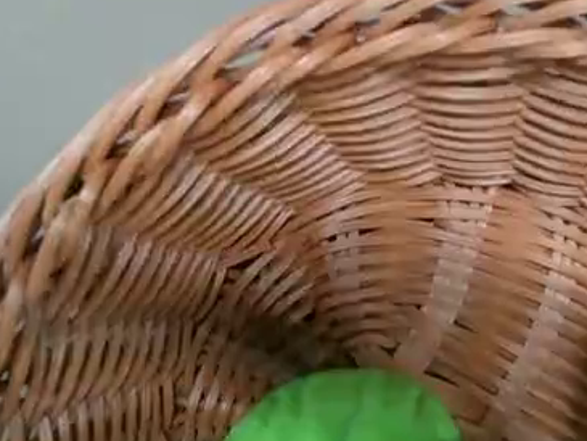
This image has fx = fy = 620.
Q: what depth is the point at (570, 353) at
A: 17.3 cm
Q: How far does the camera sit from the point at (270, 8)?
A: 12.8 cm
Q: The point at (283, 342) — depth?
A: 18.5 cm
Q: Find the distance between the point at (280, 45) and the camera.
A: 12.7 cm
Q: If you measured straight from the point at (283, 342) to the point at (385, 261) with a ruler, what would you get?
A: 3.8 cm
